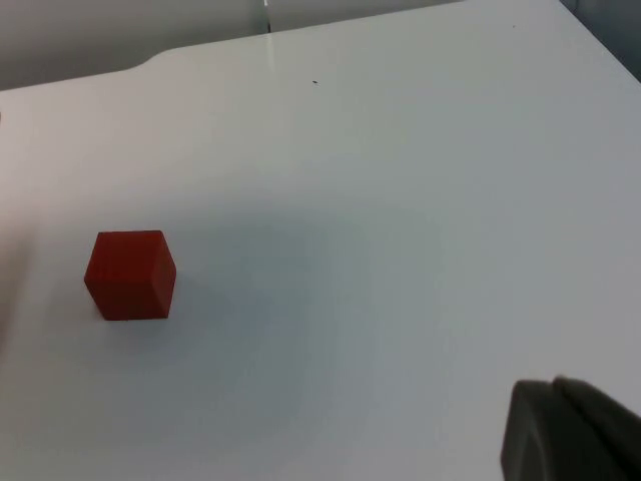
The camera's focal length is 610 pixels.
> Not the length, the width: how wide is the cube, in inches?
2.9 in
